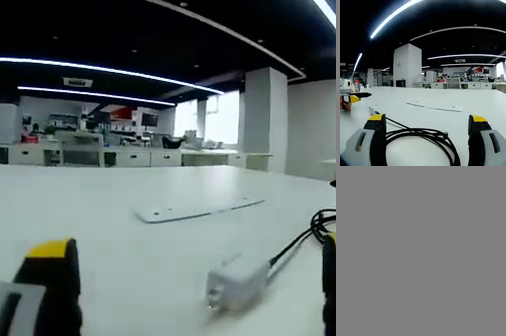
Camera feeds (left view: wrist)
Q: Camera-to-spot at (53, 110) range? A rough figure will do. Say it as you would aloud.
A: Six hundred thirty-two centimetres
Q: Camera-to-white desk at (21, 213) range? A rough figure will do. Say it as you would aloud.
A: Twenty-nine centimetres
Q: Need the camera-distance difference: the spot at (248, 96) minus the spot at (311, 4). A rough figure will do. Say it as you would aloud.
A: Two hundred seventy centimetres
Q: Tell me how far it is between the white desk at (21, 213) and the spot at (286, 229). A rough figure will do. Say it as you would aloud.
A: Forty-three centimetres
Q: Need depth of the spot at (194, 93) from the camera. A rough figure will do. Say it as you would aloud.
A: Five hundred eighty-four centimetres
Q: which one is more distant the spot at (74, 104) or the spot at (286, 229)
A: The spot at (74, 104)
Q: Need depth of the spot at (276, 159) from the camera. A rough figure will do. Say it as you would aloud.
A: Four hundred seven centimetres
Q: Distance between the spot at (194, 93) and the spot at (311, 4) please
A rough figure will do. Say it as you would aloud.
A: Four hundred twenty-nine centimetres
